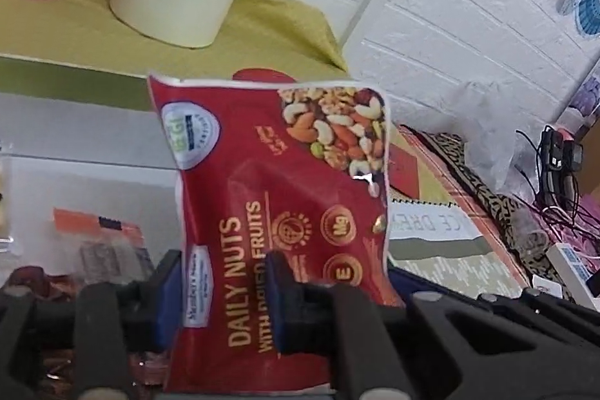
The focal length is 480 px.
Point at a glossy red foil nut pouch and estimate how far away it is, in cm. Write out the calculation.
Position in the image: (283, 165)
Endpoints: (184, 236), (386, 224)
Size in the image = √((386 − 184)² + (236 − 224)²) = 202 px
Real size ≈ 7.2 cm
Depth = focal length × real size / size in the image = 480 × 7.2 / 202 = 17.1 cm
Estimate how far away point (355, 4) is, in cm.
70.5
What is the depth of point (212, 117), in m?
0.172
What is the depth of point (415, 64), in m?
0.831
